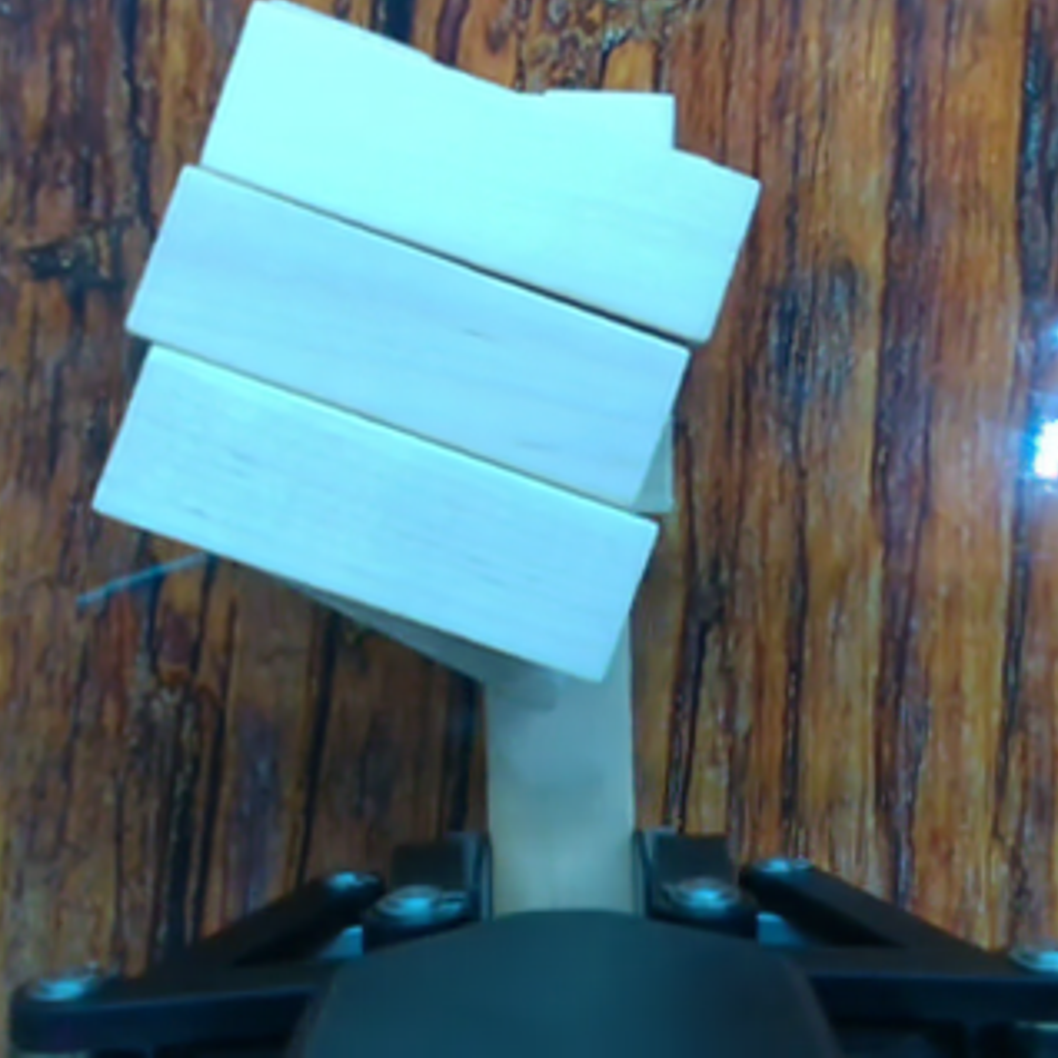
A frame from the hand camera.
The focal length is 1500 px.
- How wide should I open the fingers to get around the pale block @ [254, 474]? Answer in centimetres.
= 2.4
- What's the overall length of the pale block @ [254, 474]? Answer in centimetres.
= 7.6
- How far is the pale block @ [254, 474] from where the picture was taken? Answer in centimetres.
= 21.0
